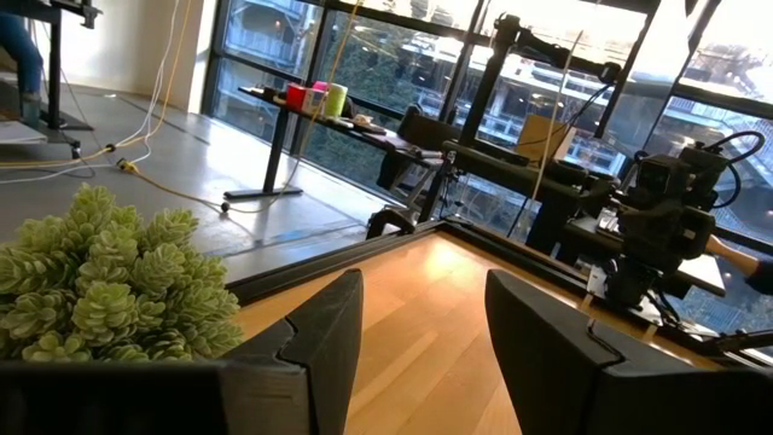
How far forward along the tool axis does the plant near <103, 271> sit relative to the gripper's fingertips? 6.0 cm
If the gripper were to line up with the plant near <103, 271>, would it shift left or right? left
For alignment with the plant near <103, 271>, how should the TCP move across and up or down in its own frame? left: 14.1 cm and down: 2.6 cm
